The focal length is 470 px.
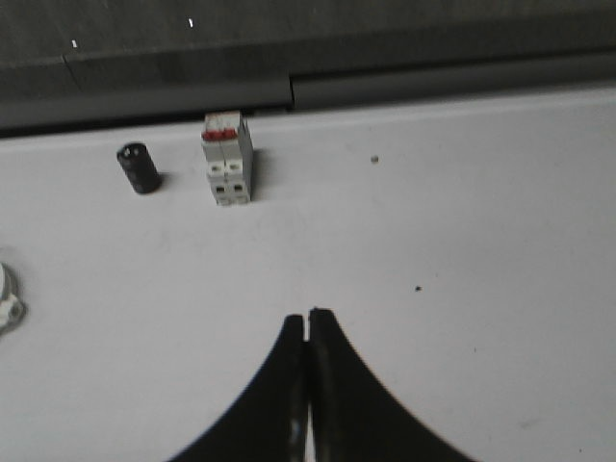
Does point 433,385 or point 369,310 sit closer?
point 433,385

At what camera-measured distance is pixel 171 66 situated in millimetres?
502

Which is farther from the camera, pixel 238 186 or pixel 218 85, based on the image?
pixel 218 85

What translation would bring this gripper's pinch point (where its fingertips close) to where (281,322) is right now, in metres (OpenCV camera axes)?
(-0.022, 0.052, 0.271)

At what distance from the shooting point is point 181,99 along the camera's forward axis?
1.807 ft

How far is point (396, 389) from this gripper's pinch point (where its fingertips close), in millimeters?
252

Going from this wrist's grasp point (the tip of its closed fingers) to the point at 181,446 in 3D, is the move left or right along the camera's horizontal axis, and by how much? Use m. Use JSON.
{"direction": "left", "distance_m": 0.089}

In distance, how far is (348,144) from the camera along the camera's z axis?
1.715ft

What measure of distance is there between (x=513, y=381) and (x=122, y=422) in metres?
0.282

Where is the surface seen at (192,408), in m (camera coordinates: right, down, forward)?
(-0.082, 0.138, 0.348)

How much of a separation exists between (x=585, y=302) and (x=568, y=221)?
84 millimetres

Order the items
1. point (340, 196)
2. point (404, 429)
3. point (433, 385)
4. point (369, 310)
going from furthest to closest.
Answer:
point (340, 196)
point (369, 310)
point (433, 385)
point (404, 429)

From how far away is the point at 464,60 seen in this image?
0.523m

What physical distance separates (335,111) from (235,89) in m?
0.119

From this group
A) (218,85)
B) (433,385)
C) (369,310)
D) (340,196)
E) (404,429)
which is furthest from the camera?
(218,85)

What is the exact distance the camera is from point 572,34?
1.571ft

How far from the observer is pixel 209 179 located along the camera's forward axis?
453 mm

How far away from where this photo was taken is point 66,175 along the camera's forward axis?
530 mm

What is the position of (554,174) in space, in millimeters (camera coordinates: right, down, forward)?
(244, -44, 466)

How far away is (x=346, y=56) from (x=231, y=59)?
119mm

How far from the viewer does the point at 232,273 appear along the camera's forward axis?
0.424 metres

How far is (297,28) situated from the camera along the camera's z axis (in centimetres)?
49.3

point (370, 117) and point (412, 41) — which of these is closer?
point (412, 41)

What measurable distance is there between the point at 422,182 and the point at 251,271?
0.631 feet

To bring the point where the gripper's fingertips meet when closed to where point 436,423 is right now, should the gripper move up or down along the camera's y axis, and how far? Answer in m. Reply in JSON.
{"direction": "down", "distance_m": 0.107}

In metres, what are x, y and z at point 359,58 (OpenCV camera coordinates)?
(0.057, -0.169, 0.498)

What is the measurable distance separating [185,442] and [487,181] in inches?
13.89
